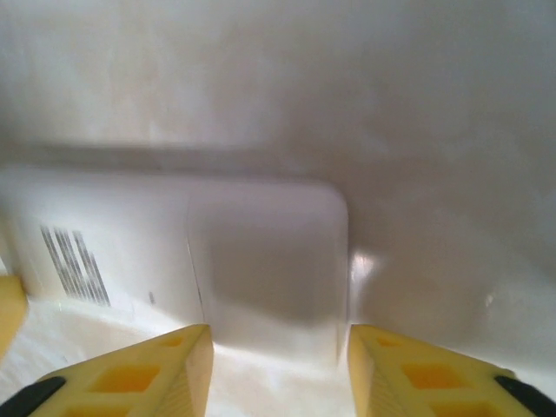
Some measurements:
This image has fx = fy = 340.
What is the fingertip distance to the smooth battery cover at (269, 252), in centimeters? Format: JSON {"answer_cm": 2.9}
